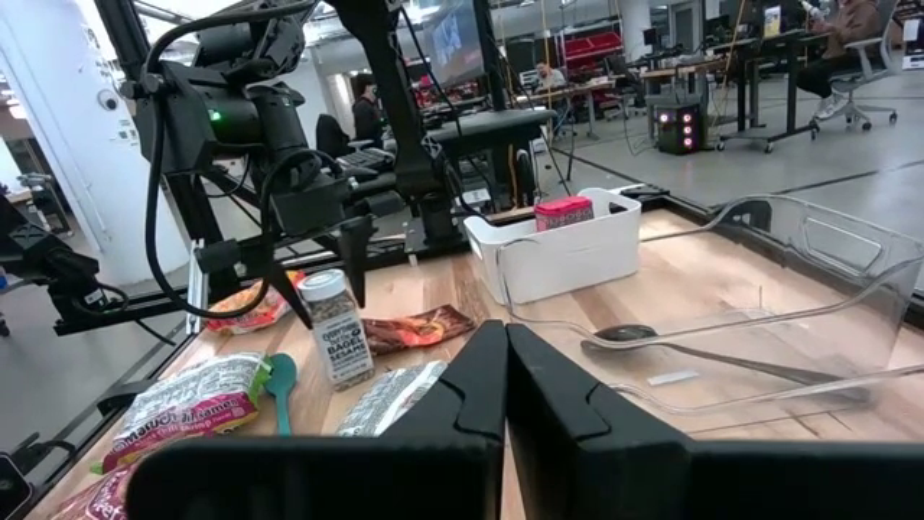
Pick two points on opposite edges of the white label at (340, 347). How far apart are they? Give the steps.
Actual span ≈ 4.1 cm
Edges: (322, 355), (365, 339)
Span in pixels = √((365 − 322)² + (355 − 339)²) = 46 px
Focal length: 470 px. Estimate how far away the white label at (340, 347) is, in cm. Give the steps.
Depth = focal length × actual span ÷ span in pixels = 470 × 4.1 ÷ 46 = 41.9 cm
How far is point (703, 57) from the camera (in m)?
3.987
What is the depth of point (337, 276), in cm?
42.6
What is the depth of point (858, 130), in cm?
394.9
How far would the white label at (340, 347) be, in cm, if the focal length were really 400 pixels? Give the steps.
Depth = focal length × actual span ÷ span in pixels = 400 × 4.1 ÷ 46 = 35.7 cm
